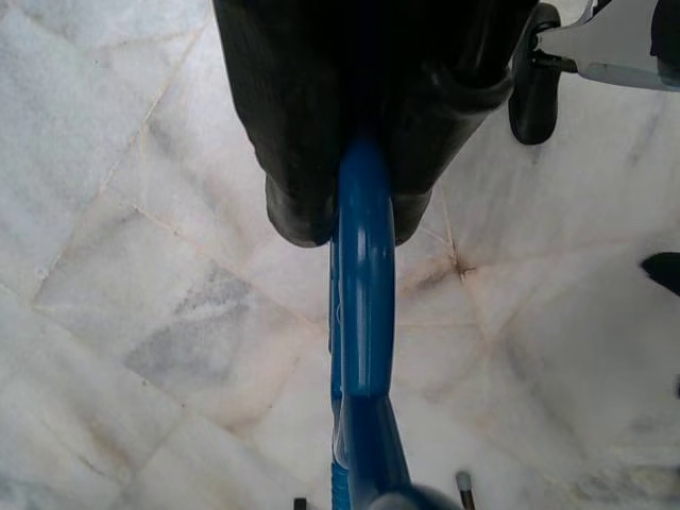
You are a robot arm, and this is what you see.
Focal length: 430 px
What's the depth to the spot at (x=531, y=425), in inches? 28in
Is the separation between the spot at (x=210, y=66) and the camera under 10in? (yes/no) no
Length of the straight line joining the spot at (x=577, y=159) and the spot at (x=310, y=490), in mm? 684mm
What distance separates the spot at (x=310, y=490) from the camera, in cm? 72cm
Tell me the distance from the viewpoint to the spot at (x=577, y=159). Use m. 0.66m
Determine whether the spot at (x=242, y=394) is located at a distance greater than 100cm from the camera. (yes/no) no
